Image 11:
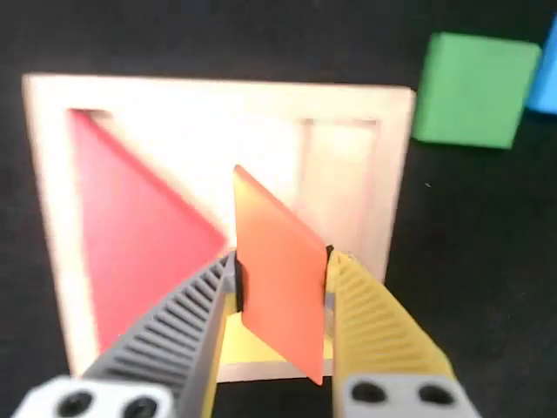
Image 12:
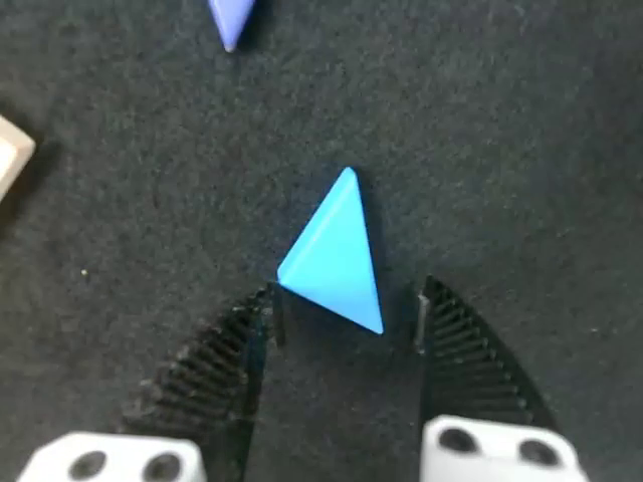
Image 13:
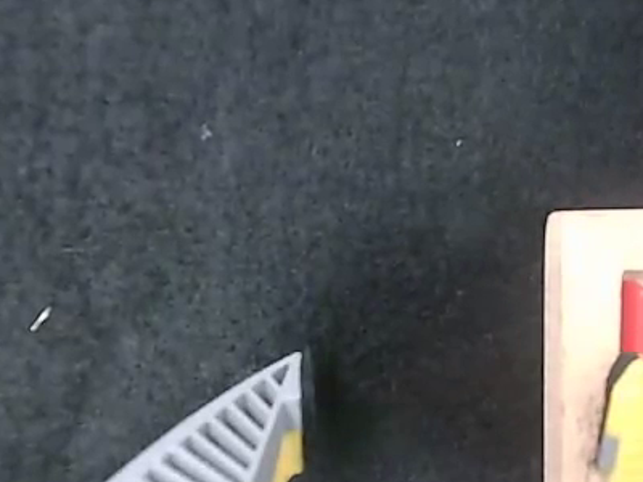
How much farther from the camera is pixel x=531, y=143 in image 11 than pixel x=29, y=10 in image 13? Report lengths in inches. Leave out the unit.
1.3

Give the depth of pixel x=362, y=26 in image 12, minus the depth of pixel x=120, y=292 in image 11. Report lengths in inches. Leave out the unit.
-1.6

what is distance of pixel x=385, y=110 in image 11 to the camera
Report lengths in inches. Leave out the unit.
5.3

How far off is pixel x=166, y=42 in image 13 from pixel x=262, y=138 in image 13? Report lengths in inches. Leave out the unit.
0.8

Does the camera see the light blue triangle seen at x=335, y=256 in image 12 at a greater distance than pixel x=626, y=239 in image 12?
no

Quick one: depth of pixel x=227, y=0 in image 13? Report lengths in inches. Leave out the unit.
4.7

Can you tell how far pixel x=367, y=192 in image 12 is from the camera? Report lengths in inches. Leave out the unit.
4.9

